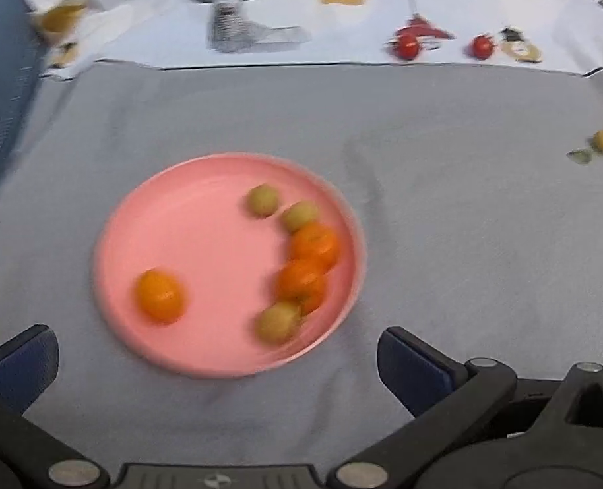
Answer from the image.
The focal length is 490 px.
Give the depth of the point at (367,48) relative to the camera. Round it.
about 0.56 m
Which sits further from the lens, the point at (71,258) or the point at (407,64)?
the point at (407,64)
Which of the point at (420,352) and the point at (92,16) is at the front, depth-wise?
the point at (420,352)
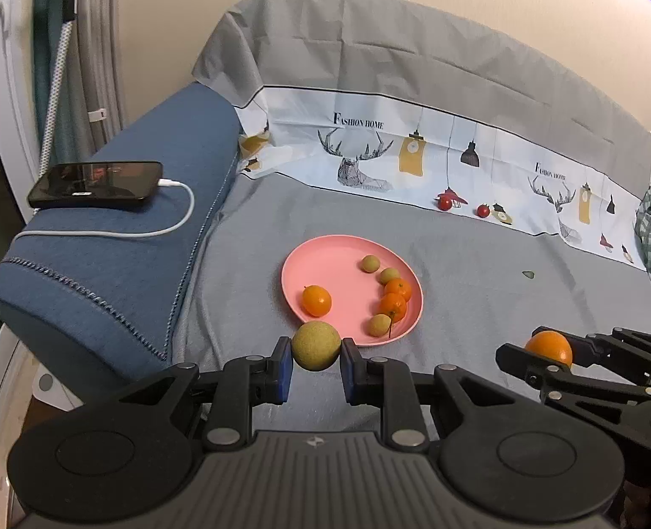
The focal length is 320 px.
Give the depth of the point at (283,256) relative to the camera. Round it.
about 0.48 m
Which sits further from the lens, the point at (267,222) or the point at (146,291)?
the point at (267,222)
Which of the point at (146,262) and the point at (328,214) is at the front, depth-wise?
the point at (146,262)
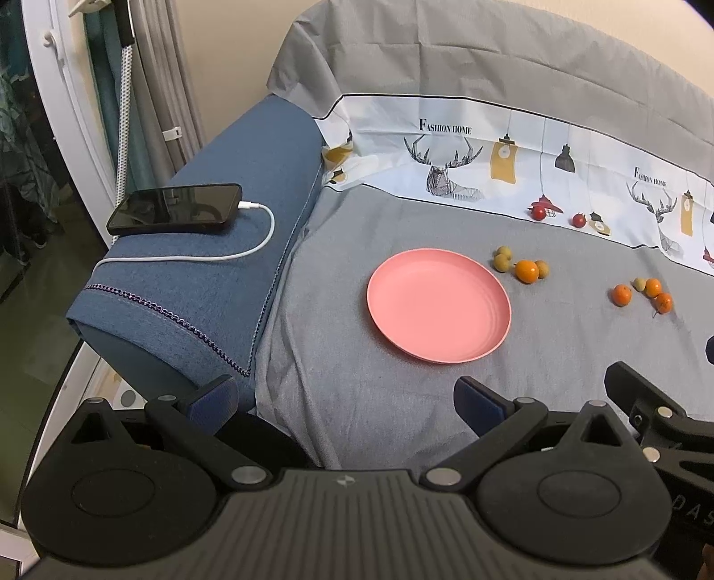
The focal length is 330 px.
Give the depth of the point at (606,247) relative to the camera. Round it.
about 0.53 m
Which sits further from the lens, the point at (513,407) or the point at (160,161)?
the point at (160,161)
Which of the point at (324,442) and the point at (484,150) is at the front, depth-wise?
the point at (324,442)
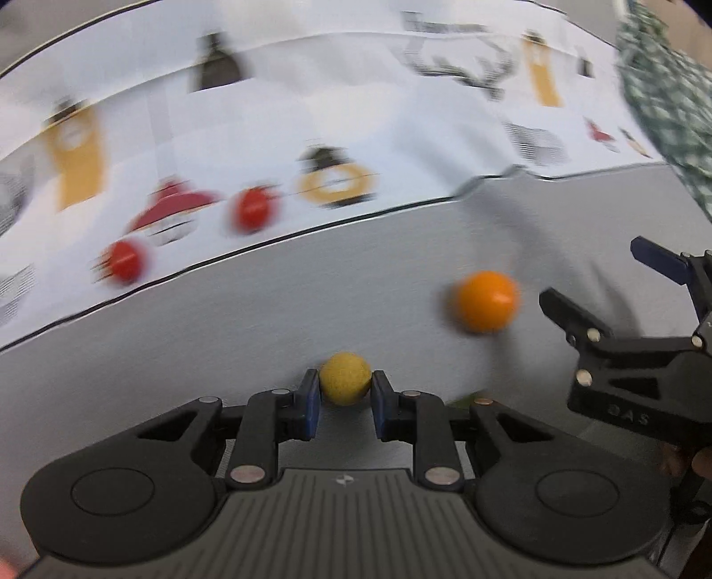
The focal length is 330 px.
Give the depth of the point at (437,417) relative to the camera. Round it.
about 0.09 m
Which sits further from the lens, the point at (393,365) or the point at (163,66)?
the point at (163,66)
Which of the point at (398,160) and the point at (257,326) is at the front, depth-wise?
the point at (257,326)
